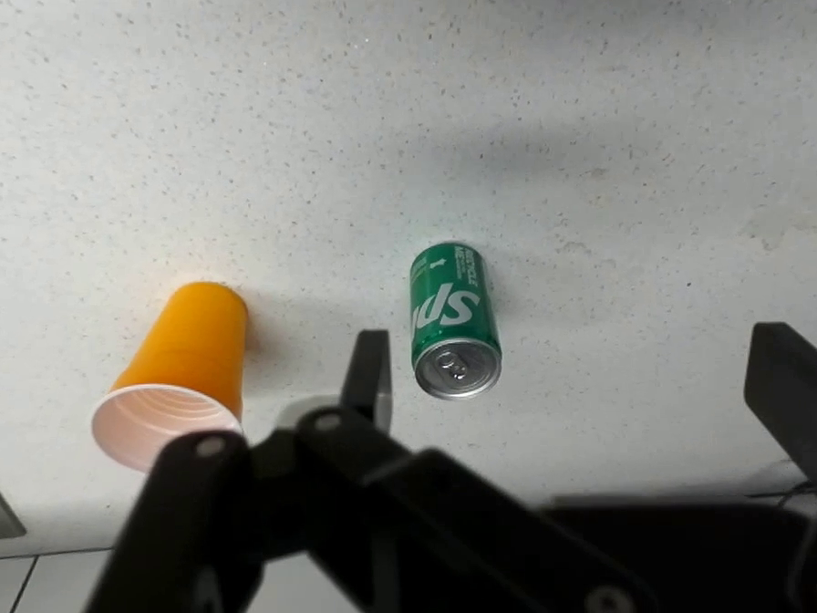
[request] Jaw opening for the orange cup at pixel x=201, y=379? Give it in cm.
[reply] My estimate is 8 centimeters.
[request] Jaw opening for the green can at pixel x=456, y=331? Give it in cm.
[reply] My estimate is 5 centimeters.
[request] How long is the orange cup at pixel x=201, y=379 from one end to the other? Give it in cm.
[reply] It's 13 centimeters long.
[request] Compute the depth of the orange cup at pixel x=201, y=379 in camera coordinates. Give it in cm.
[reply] I'd say 40 centimeters.
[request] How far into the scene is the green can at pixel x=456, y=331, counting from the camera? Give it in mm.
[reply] Estimated at 402 millimeters.
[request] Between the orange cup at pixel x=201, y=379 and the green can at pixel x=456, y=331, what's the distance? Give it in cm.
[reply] That's roughly 16 centimeters.
